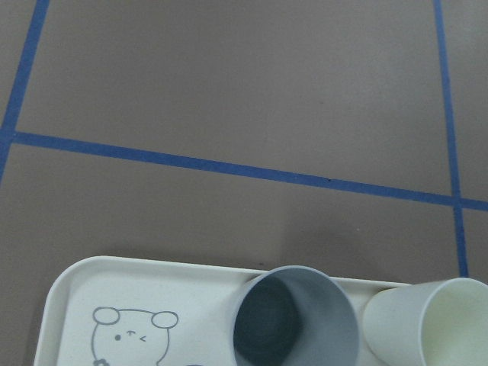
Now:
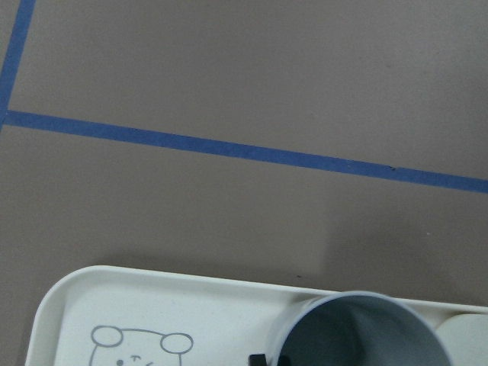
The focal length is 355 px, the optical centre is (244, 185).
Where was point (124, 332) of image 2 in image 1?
[121, 312]
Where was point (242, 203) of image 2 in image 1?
[214, 206]
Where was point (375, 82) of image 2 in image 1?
[313, 114]
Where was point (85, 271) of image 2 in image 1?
[87, 261]
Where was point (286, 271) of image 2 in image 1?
[250, 259]
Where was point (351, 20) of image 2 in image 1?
[294, 68]
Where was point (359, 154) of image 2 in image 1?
[303, 168]
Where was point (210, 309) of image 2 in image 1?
[190, 290]
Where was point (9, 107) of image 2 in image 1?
[16, 129]
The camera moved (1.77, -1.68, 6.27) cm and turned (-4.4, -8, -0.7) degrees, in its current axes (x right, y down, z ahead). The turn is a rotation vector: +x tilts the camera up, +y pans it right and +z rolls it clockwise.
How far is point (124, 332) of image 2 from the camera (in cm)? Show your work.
Match in image 1: (121, 312)
Lens distortion: small
Without the rotation = (121, 312) rotated by (4.4, 8, 0.7) degrees = (175, 277)
Disparity in y = 277 - 332 = -55 px
Pixels from centre = 277 - 185 = 92 px
Depth = (focal length * move down - pixels from centre * move ahead) / disparity = (355 * (-1.68) - 92 * 6.27) / (-55) = (-596.4 - 576.84) / (-55) = -1173.24 / (-55) = 21.3 cm
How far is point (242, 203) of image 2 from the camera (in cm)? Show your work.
Match in image 1: (214, 206)
Lens distortion: small
Without the rotation = (214, 206) rotated by (4.4, 8, 0.7) degrees = (264, 179)
Disparity in y = 179 - 203 = -24 px
Pixels from centre = 179 - 185 = -6 px
Depth = (focal length * move down - pixels from centre * move ahead) / disparity = (355 * (-1.68) - (-6) * 6.27) / (-24) = (-596.4 - (-37.62)) / (-24) = -558.78 / (-24) = 23.3 cm
